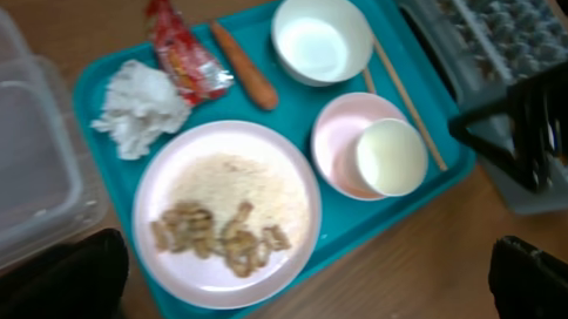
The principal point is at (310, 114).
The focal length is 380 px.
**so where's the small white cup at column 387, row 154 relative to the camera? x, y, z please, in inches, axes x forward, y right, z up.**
(15.2, 3.1, -1.6)

